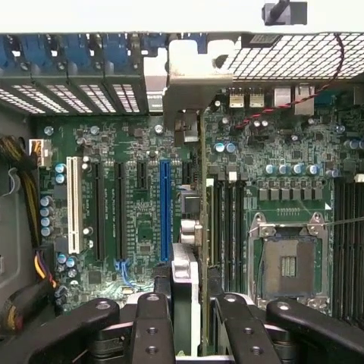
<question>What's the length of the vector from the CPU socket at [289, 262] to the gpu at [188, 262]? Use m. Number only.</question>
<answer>0.186</answer>
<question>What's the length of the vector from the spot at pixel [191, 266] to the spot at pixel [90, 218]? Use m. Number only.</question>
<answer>0.167</answer>
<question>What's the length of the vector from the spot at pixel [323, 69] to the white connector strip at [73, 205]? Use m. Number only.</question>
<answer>0.227</answer>
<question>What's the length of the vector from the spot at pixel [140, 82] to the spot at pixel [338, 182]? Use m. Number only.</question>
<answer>0.210</answer>
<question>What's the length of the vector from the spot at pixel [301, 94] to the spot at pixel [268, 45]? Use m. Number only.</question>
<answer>0.118</answer>
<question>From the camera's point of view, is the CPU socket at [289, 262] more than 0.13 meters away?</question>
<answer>Yes.</answer>
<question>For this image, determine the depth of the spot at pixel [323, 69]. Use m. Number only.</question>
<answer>0.224</answer>
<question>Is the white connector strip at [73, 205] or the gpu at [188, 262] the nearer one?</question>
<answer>gpu</answer>
